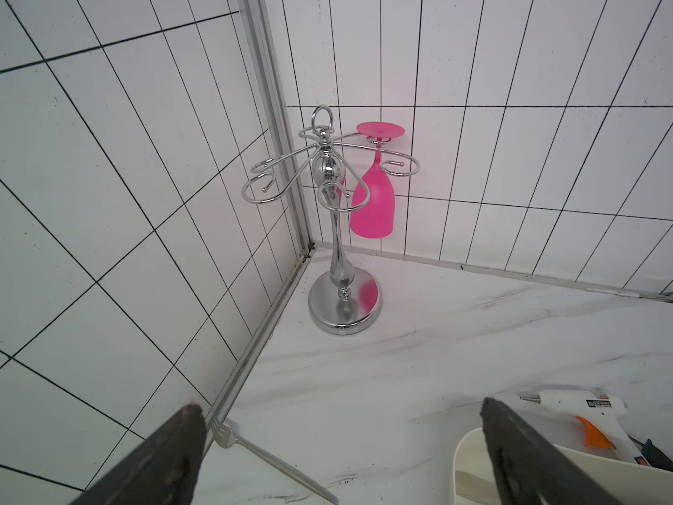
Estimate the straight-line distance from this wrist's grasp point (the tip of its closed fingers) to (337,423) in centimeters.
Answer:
36.6

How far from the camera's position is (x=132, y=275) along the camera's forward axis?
32.2 cm

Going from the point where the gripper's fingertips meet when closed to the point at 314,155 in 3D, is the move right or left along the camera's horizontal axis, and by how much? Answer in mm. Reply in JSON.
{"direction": "left", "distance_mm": 27}

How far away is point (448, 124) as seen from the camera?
460 millimetres

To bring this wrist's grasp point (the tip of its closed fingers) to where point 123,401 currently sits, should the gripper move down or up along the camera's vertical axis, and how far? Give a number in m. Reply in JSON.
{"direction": "down", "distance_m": 0.113}

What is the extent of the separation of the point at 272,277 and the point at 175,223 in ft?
0.818

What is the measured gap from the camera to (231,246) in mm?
467

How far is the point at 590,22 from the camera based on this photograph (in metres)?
0.345

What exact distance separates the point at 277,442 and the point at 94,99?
1.440ft

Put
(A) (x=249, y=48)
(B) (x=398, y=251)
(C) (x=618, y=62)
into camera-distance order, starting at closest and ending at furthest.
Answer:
(C) (x=618, y=62) < (A) (x=249, y=48) < (B) (x=398, y=251)

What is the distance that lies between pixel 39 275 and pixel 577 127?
658mm

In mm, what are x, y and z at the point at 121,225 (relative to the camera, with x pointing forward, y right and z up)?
(305, -234, 27)

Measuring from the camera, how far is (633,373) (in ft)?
1.388

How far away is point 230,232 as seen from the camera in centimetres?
46.1

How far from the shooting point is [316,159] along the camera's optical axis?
371mm

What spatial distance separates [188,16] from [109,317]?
35.2 cm

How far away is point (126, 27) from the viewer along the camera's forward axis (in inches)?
11.43

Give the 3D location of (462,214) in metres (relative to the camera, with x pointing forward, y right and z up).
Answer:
(0.539, 0.237, 0.067)

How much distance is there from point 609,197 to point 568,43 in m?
0.232

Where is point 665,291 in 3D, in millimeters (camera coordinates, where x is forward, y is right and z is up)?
(514, 592, -65)

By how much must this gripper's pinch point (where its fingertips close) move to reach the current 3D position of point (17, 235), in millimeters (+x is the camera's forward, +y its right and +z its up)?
(135, -263, 64)

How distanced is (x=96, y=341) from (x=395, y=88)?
0.505m

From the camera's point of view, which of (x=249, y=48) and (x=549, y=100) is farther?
(x=249, y=48)

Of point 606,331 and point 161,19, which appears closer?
point 161,19

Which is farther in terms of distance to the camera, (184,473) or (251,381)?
(251,381)

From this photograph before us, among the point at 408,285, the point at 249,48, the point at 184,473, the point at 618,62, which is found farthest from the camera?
the point at 408,285

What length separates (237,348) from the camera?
1.665ft
